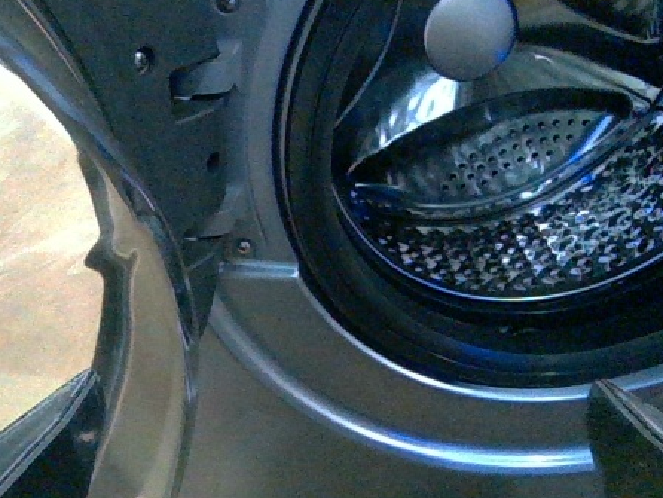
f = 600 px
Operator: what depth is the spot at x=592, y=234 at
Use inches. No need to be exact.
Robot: 25 inches
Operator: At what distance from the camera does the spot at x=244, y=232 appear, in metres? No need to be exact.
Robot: 0.39 metres
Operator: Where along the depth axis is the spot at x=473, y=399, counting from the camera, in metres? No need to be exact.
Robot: 0.47 metres
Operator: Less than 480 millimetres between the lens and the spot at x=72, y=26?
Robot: yep
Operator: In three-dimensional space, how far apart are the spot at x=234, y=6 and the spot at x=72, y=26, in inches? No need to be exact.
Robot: 5 inches
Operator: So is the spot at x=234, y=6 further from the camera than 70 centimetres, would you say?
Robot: nope
